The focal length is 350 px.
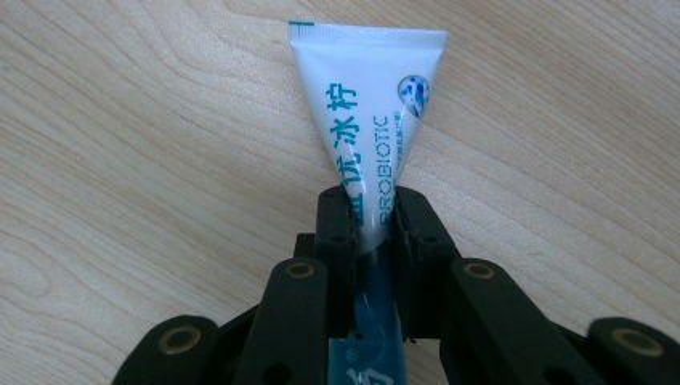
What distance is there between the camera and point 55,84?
12.2 centimetres

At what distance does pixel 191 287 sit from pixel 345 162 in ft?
0.25

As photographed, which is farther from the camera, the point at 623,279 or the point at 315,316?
the point at 623,279

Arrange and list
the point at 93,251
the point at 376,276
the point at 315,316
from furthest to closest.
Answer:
1. the point at 93,251
2. the point at 376,276
3. the point at 315,316

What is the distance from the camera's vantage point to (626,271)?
0.403 ft

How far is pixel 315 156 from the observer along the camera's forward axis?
0.403 ft

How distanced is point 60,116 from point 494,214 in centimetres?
15.7

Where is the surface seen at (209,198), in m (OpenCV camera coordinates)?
(-0.046, 0.002, 0.122)

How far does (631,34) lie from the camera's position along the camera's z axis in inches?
4.82

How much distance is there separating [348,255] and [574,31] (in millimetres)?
117

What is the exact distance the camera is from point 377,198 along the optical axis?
89 mm

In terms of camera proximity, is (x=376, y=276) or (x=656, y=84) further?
(x=656, y=84)

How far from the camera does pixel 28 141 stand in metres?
0.12

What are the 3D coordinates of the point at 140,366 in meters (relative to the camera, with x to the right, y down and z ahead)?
(-0.029, 0.025, 0.050)

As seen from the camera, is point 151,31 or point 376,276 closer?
point 376,276

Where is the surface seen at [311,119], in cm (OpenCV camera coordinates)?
(-1.0, -2.6, 12.3)

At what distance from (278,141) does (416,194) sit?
0.05m

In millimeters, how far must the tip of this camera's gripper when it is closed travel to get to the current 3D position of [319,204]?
26

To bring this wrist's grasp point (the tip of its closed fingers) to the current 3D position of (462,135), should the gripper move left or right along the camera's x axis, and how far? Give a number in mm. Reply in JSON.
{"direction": "right", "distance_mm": 35}

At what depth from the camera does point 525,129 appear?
0.402ft

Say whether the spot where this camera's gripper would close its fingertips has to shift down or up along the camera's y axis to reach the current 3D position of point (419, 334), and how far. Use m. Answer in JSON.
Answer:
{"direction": "down", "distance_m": 0.026}

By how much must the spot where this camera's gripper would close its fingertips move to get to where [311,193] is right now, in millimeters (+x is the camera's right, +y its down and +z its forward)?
(-18, -6, 10)

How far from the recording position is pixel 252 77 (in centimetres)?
12.3

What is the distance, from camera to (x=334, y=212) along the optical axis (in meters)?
0.09

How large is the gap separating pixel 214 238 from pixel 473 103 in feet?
0.34

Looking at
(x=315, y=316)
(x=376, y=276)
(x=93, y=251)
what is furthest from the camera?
(x=93, y=251)

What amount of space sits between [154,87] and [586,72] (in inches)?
6.01
